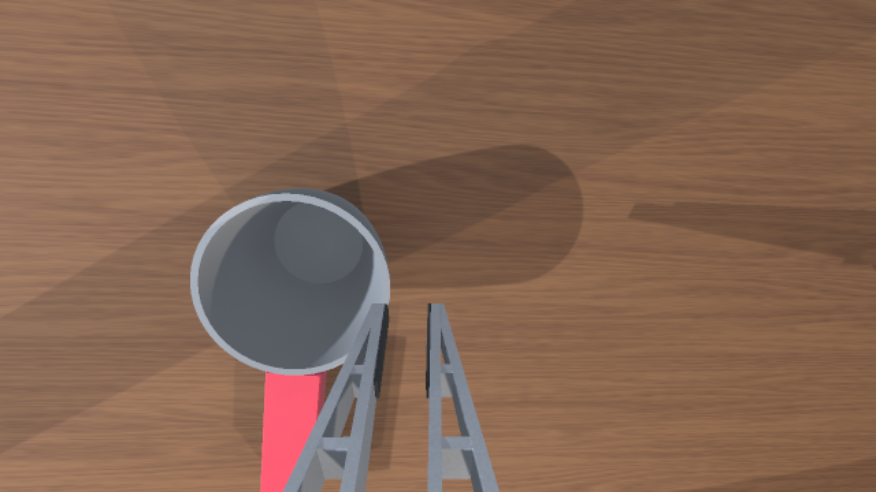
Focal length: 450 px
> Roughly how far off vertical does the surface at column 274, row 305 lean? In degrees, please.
11
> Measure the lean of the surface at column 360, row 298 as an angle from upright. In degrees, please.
11
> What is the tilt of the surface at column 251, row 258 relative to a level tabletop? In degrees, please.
77
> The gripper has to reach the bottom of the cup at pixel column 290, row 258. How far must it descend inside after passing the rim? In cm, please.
6.6
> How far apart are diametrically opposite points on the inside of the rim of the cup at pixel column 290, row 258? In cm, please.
6.6
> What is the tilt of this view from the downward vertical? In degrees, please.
17
